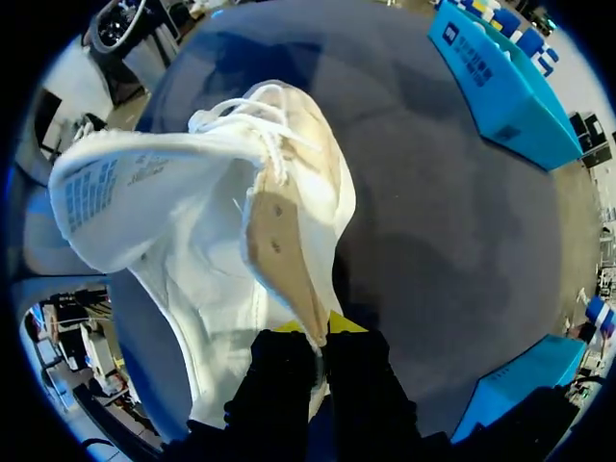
How far is point 434,232 from me, looking through this camera?
=> 215 mm
I want to know how far point 178,108 is from the camera.
=> 229 mm
is the camera less than 100 mm away from point 456,314
Reply YES or NO.
=> NO
Estimate the real-world distance between point 434,232 and point 456,314.
=> 113 mm
How far away from the viewer does point 392,336 sit?
=> 203 mm
